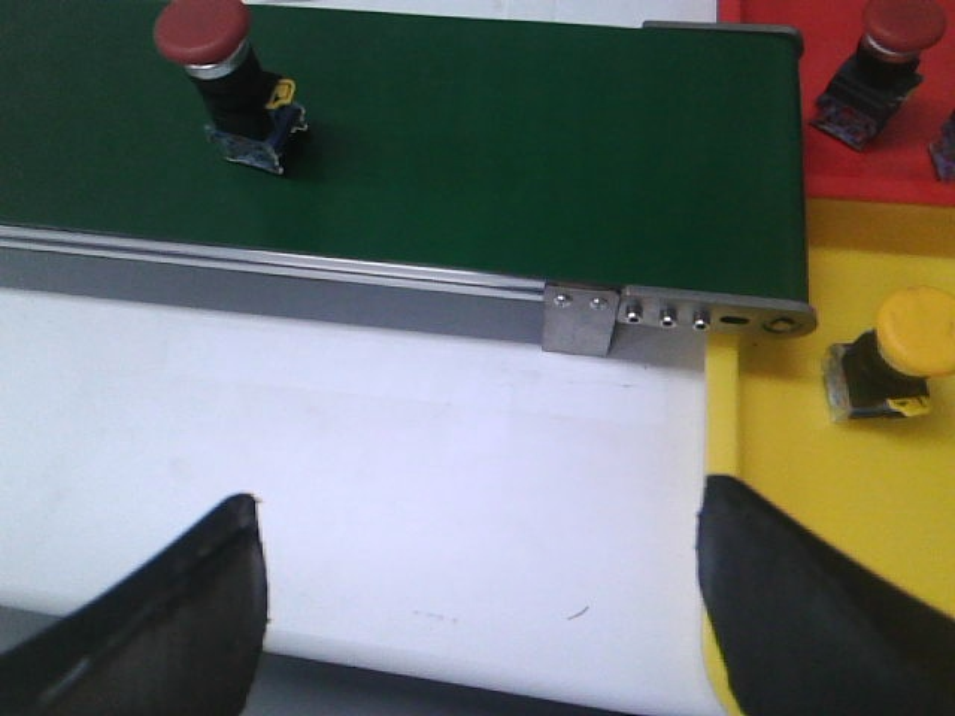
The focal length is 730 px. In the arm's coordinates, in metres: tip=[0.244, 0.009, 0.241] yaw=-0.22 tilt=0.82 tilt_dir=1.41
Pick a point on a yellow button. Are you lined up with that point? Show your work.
Yellow button: at (916, 316)
Where the gripper would land, going straight down: (522, 646)
Gap right in the image ≈ 0.160 m
Gap up in the image ≈ 0.111 m
Image right, in the arm's axes = (cos(yaw), sin(yaw)) = (cos(-0.22), sin(-0.22)) = (0.976, -0.218)
Image up, in the arm's axes = (-sin(yaw), cos(yaw)) = (0.218, 0.976)
Move = gap right × image right + gap up × image up = 0.160 × (0.976, -0.218) + 0.111 × (0.218, 0.976) = (0.180, 0.073) m
Target = tip + move = (0.244, 0.009) + (0.180, 0.073) = (0.424, 0.082) m
Distance to move = √(0.180² + 0.073²) = 0.194 m
Lined up (within 0.02 m)? 0.194 ≥ 0.02, so no
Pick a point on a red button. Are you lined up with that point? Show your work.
Red button: at (197, 30)
Where the gripper would land, going straight down: (522, 646)
Gap right in the image ≈ -0.115 m
Gap up in the image ≈ 0.214 m
Image right, in the arm's axes = (cos(yaw), sin(yaw)) = (cos(-0.22), sin(-0.22)) = (0.976, -0.218)
Image up, in the arm's axes = (-sin(yaw), cos(yaw)) = (0.218, 0.976)
Move = gap right × image right + gap up × image up = -0.115 × (0.976, -0.218) + 0.214 × (0.218, 0.976) = (-0.066, 0.234) m
Target = tip + move = (0.244, 0.009) + (-0.066, 0.234) = (0.178, 0.243) m
Distance to move = √((-0.066)² + 0.234²) = 0.243 m
Lined up (within 0.02 m)? 0.243 ≥ 0.02, so no
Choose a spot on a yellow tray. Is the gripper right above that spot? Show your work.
Yellow tray: at (870, 484)
Where the gripper would land, going straight down: (522, 646)
Gap right in the image ≈ 0.161 m
Gap up in the image ≈ 0.067 m
Image right, in the arm's axes = (cos(yaw), sin(yaw)) = (cos(-0.22), sin(-0.22)) = (0.976, -0.218)
Image up, in the arm's axes = (-sin(yaw), cos(yaw)) = (0.218, 0.976)
Move = gap right × image right + gap up × image up = 0.161 × (0.976, -0.218) + 0.067 × (0.218, 0.976) = (0.172, 0.030) m
Target = tip + move = (0.244, 0.009) + (0.172, 0.030) = (0.416, 0.039) m
Distance to move = √(0.172² + 0.030²) = 0.175 m
Lined up (within 0.02 m)? 0.175 ≥ 0.02, so no
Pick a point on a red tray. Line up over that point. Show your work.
Red tray: at (893, 170)
Where the gripper would land, going straight down: (522, 646)
Gap right in the image ≈ 0.211 m
Gap up in the image ≈ 0.237 m
Image right, in the arm's axes = (cos(yaw), sin(yaw)) = (cos(-0.22), sin(-0.22)) = (0.976, -0.218)
Image up, in the arm's axes = (-sin(yaw), cos(yaw)) = (0.218, 0.976)
Move = gap right × image right + gap up × image up = 0.211 × (0.976, -0.218) + 0.237 × (0.218, 0.976) = (0.258, 0.185) m
Target = tip + move = (0.244, 0.009) + (0.258, 0.185) = (0.502, 0.194) m
Distance to move = √(0.258² + 0.185²) = 0.317 m
Lined up before moving (within 0.02 m)? 0.317 ≥ 0.02, so no
